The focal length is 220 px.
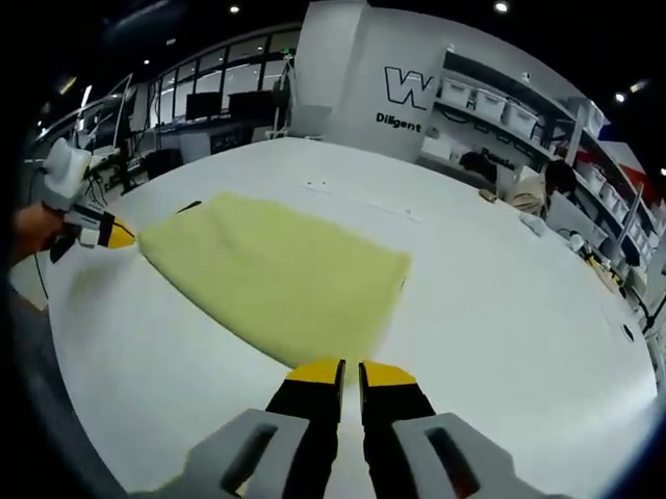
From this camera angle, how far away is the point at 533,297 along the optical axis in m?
0.286

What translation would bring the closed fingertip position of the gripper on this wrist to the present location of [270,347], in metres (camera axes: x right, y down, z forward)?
(-0.076, 0.019, 0.042)

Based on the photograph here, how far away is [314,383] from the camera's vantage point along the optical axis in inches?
3.27

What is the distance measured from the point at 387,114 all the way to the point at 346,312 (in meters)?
2.576

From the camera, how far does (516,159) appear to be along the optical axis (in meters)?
1.788

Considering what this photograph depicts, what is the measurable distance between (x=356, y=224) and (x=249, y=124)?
234.9 cm

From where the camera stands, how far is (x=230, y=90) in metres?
2.698

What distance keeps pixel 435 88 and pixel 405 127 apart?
798 mm

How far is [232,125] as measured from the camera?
1.701 meters

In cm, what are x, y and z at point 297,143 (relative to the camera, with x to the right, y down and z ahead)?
(-21.7, -51.8, 85.8)

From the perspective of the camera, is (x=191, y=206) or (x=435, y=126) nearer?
(x=191, y=206)

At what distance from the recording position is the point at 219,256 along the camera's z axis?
24.2cm

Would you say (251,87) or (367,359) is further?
(251,87)

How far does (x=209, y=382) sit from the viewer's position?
0.430 ft

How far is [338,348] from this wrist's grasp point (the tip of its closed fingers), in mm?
58

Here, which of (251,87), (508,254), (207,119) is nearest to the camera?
(508,254)

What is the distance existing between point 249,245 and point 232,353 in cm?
15.0

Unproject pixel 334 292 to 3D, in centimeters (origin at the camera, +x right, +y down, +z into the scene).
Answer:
(-1.2, 3.3, 22.7)

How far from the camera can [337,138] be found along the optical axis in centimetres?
240.4

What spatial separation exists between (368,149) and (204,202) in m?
2.431

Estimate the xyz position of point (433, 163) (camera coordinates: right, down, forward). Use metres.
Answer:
(0.767, -0.856, 1.695)

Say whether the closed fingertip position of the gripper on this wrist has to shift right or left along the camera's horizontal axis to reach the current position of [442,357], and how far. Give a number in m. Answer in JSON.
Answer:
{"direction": "right", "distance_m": 0.084}

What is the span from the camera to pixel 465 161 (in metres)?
1.632

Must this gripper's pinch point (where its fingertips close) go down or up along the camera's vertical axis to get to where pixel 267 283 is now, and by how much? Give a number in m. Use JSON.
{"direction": "up", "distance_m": 0.031}

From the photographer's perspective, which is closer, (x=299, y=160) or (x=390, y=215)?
(x=390, y=215)

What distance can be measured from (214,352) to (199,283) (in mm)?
91

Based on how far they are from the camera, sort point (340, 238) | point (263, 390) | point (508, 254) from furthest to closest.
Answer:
point (508, 254)
point (340, 238)
point (263, 390)
